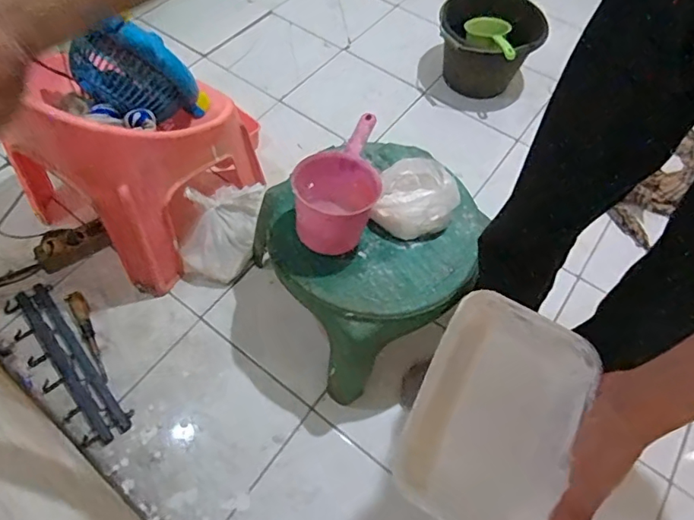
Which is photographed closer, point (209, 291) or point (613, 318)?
point (613, 318)

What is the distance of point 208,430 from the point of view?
941 millimetres

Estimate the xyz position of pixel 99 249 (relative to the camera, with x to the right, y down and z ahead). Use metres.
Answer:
(-0.549, -0.024, 1.104)

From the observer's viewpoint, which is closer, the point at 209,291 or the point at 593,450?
the point at 593,450

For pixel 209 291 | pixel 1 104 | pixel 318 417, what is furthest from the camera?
pixel 209 291

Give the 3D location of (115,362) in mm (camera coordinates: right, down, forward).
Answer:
(-455, 200, 991)

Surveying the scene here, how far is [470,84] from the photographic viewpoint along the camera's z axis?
4.674 feet

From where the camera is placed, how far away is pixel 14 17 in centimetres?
22.2

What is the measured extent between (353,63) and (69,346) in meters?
1.021

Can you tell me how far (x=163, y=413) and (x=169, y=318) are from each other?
19.3cm

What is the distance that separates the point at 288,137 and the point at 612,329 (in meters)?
0.924

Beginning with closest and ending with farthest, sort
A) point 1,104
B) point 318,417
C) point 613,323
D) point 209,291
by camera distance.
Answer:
point 1,104
point 613,323
point 318,417
point 209,291

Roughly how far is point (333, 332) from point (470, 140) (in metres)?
0.817

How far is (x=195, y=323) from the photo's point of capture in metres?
1.042

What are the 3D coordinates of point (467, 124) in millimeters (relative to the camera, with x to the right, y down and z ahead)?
(336, -382, 1395)

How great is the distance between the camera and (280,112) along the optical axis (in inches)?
52.13

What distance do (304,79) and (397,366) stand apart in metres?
0.851

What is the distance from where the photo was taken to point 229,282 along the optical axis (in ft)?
3.522

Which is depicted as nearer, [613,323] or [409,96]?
[613,323]

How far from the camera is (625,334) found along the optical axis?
60.1cm

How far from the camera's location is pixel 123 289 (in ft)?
3.512

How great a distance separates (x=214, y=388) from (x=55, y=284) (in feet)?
1.361

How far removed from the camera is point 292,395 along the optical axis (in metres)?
0.989
